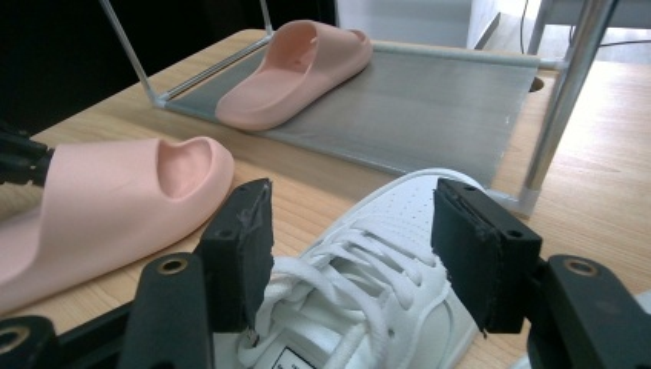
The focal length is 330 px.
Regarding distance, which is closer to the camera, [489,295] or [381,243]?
[489,295]

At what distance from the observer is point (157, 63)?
1199 millimetres

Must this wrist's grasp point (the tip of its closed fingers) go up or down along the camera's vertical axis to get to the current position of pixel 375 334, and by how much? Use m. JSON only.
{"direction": "down", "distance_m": 0.043}

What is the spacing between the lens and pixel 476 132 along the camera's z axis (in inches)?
13.03

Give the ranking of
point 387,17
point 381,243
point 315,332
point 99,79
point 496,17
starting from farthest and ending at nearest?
point 496,17
point 387,17
point 99,79
point 381,243
point 315,332

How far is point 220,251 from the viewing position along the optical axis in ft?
0.232

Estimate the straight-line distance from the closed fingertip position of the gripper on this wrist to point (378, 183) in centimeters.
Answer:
19.2

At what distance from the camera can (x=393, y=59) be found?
1.568 ft

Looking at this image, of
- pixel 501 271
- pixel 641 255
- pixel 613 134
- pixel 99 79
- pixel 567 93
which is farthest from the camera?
pixel 99 79

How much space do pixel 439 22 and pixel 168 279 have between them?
5.944ft

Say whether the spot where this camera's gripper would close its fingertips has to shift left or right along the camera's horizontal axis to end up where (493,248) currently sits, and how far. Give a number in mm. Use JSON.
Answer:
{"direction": "right", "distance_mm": 27}

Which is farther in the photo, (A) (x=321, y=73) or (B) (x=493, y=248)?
(A) (x=321, y=73)

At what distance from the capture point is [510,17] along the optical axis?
2.135 metres

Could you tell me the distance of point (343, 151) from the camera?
0.336 m

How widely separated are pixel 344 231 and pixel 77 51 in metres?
1.213

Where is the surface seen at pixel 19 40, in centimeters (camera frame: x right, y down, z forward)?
(-83.1, -38.9, 90.5)

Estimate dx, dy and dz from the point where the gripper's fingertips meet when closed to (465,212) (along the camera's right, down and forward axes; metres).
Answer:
(0.027, 0.001, -0.028)

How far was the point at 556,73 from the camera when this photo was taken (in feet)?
1.301

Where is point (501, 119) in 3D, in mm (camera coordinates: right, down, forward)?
(182, -66, 342)

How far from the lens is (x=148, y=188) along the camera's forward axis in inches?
10.07

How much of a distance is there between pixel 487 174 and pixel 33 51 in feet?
3.975

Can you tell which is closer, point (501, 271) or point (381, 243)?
point (501, 271)

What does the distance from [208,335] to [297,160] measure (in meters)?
0.294

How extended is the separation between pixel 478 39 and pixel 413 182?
1895mm

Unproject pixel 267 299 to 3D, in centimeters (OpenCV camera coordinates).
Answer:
(-2.2, 4.4, 12.7)

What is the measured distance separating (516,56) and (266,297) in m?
0.451

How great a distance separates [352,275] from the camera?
15.5cm
